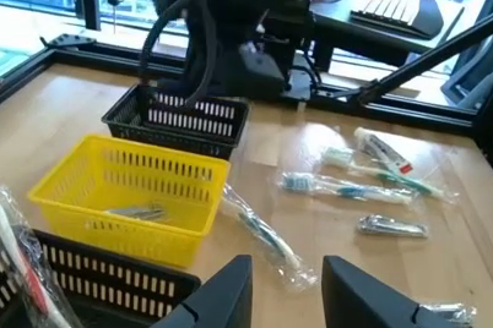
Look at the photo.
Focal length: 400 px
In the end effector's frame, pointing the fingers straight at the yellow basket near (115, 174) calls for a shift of 15.2 cm to the left and 5.9 cm down.
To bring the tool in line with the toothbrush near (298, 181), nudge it right.
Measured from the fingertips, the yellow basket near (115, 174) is 34.9 cm away.
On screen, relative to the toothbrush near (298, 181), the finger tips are lower.
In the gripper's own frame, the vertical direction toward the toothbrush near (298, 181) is down.
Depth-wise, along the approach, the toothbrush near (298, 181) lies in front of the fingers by 35.7 cm.
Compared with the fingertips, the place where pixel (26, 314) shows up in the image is lower.
